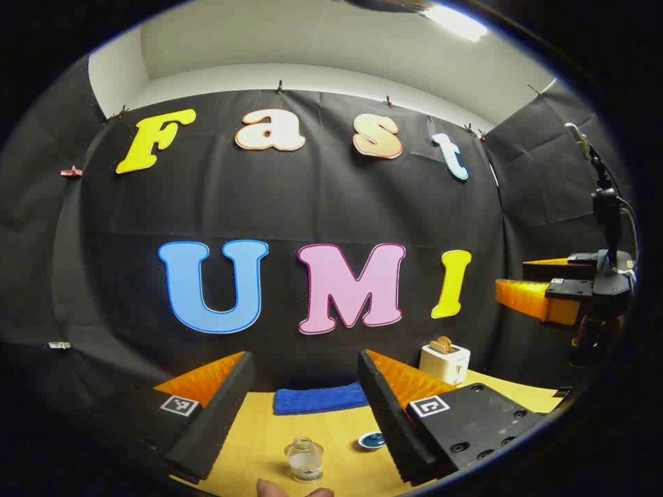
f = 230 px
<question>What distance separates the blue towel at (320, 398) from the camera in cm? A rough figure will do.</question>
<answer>59 cm, roughly.</answer>
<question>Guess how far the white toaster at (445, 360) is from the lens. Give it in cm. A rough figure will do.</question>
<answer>60 cm from the camera.</answer>
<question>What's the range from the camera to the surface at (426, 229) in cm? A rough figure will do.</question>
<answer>73 cm.</answer>
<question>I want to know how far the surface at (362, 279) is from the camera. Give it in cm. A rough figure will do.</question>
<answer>Depth: 65 cm.</answer>
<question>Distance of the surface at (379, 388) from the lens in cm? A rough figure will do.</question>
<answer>Estimated at 9 cm.</answer>
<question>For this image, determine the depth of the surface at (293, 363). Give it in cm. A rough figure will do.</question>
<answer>It's about 59 cm away.</answer>
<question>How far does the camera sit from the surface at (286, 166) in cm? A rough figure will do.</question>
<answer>62 cm or so.</answer>
